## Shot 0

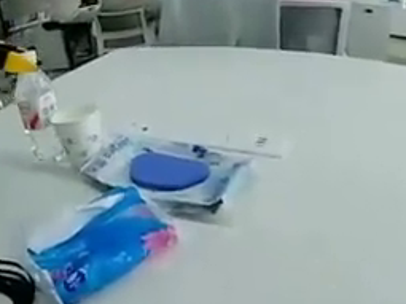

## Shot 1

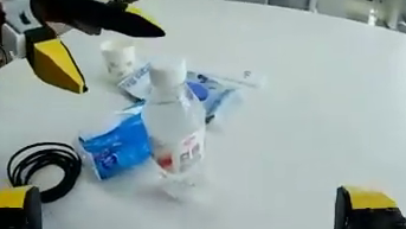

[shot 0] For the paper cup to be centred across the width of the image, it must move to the right.
